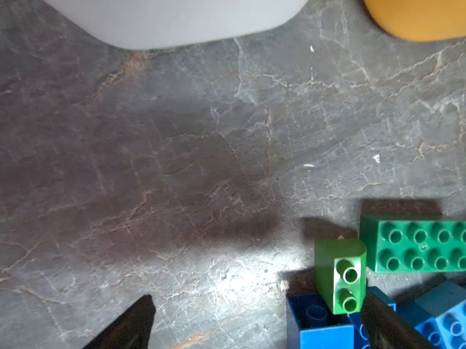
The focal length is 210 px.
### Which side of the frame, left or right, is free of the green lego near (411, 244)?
left

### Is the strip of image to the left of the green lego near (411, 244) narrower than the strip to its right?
no

